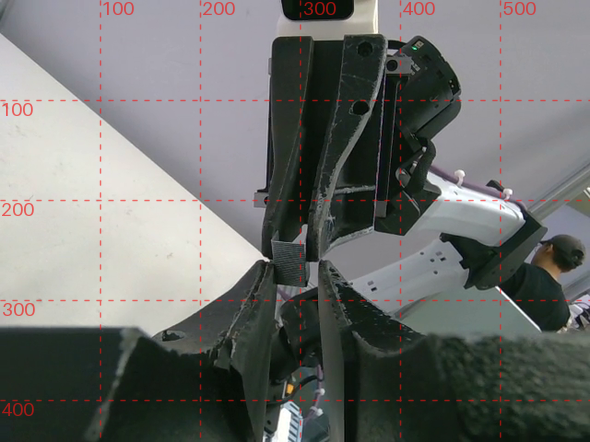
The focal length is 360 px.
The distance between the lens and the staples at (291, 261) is 0.131 m.
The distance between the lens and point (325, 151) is 0.154 m.
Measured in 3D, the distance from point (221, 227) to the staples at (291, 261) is 0.618 m.
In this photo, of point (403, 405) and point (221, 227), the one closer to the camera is point (403, 405).
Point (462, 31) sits 0.602 m from the camera.
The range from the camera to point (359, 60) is 0.176 m.
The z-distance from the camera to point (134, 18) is 0.662 m.
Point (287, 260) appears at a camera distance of 0.131 m.
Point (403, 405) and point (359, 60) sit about 0.172 m from each other.
